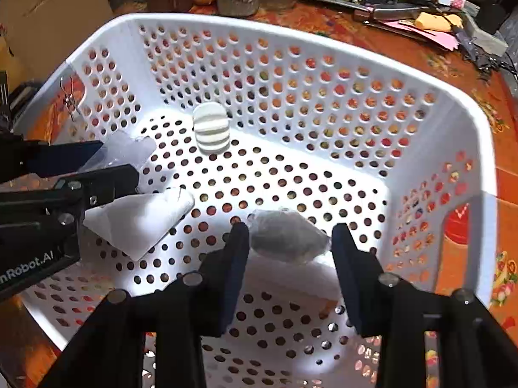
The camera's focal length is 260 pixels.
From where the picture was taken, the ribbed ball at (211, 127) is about 21 centimetres away.
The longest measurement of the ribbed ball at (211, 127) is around 5 centimetres.
